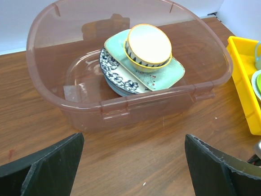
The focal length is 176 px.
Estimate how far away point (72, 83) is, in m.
0.47
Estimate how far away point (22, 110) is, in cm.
40.8
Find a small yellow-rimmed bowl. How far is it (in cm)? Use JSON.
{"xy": [149, 45], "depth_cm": 41.2}
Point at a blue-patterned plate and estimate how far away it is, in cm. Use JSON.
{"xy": [114, 74], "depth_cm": 45.2}
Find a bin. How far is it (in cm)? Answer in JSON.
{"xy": [144, 105], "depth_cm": 32.4}
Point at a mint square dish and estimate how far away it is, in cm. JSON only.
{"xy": [171, 74], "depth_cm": 46.8}
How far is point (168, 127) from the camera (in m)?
0.46
